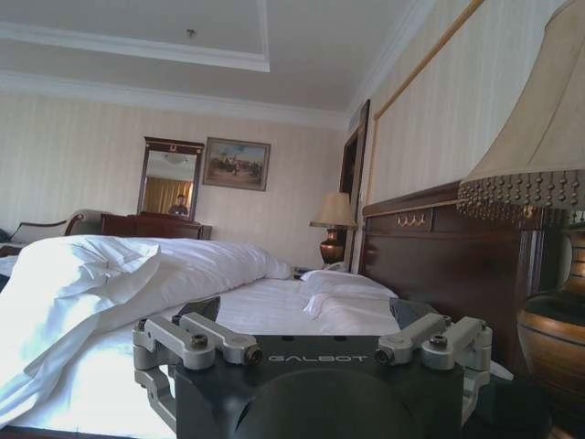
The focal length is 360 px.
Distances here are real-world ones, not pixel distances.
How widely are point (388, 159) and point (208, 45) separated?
6.691 feet

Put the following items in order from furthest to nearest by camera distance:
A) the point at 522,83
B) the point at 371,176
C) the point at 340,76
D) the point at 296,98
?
the point at 296,98
the point at 340,76
the point at 371,176
the point at 522,83

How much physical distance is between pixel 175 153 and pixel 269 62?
1.660 meters

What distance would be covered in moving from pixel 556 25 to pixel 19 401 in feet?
3.982

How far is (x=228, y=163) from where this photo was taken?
4.316 metres

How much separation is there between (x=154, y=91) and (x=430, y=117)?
3566 mm

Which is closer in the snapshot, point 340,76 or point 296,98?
point 340,76

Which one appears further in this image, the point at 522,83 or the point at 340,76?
the point at 340,76

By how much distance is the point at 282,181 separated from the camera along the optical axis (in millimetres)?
4336

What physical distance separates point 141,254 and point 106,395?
1.556 feet

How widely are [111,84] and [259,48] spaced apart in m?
2.065

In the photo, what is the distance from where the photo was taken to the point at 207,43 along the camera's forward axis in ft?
10.670

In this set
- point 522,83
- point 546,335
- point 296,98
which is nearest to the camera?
point 546,335

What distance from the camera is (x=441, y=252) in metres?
1.426

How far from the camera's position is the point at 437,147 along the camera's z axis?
163.7cm

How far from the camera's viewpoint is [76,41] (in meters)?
3.339

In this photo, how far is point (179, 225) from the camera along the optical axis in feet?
12.704

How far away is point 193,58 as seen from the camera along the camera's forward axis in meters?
3.391

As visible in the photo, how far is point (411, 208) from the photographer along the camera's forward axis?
68.88 inches

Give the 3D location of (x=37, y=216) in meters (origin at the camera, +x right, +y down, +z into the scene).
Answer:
(-2.982, -0.071, 4.222)

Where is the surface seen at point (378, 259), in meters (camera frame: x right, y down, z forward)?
(0.571, 0.234, 2.265)

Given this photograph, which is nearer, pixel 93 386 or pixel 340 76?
pixel 93 386

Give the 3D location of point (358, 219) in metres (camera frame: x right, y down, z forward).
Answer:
(0.610, -0.028, 3.119)
